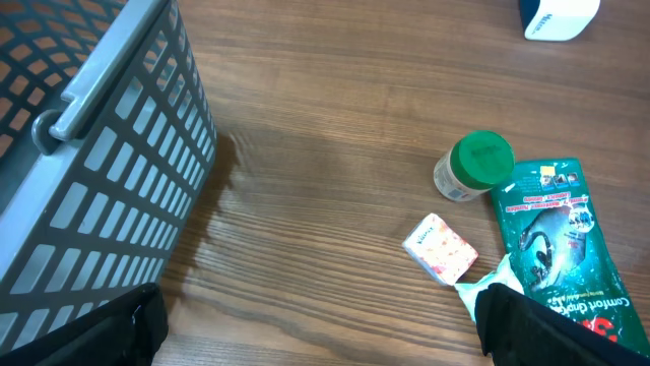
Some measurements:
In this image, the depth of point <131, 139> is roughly 217 millimeters.
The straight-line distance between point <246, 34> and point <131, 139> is 358 millimeters.
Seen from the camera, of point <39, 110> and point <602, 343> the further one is point <39, 110>.
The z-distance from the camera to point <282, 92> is 482 millimeters.
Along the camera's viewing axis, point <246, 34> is 511 millimeters out.
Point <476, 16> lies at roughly 538 millimeters from the camera.
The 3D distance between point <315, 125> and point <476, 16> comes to 334 millimeters.
